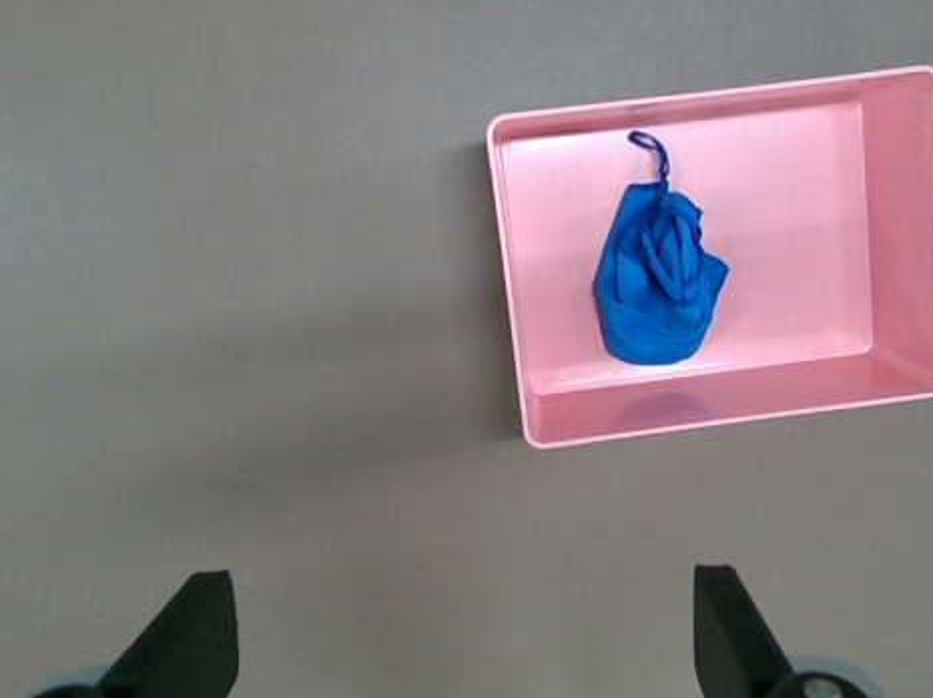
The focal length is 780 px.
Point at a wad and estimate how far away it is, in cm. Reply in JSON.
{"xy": [659, 279], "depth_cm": 62.1}
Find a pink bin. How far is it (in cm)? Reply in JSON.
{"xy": [903, 237], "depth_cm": 60.3}
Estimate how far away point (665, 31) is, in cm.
61.7
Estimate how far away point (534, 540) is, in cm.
69.1
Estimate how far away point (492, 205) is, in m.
0.64
